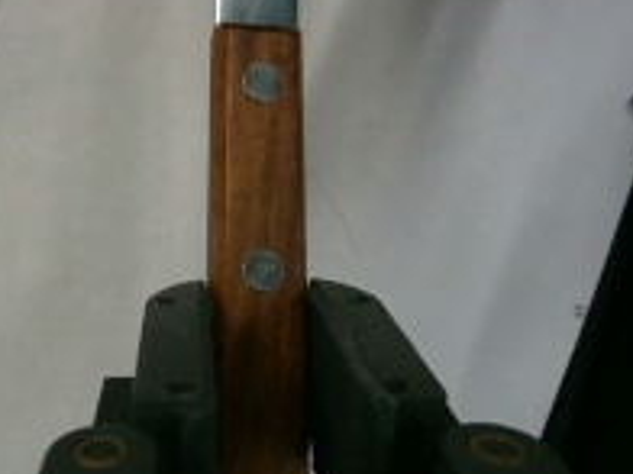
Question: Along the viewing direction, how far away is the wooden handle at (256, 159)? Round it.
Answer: Roughly 4 inches.

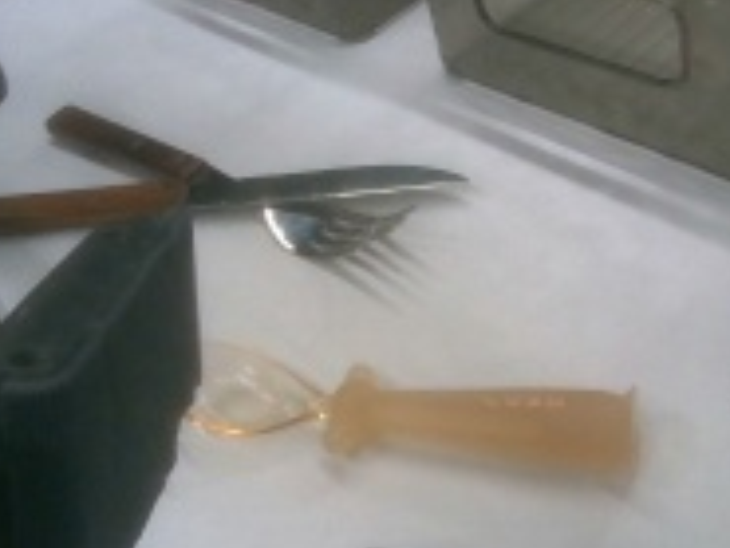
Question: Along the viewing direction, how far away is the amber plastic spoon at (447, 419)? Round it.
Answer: Roughly 9 inches.

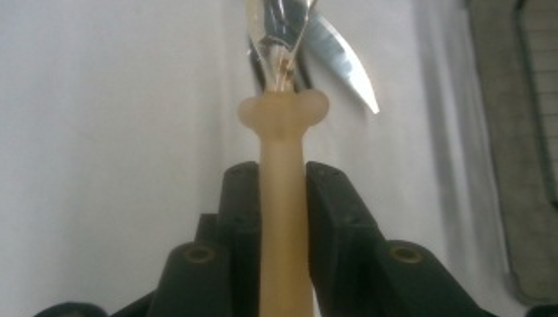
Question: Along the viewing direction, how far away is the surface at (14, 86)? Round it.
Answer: Roughly 7 inches.

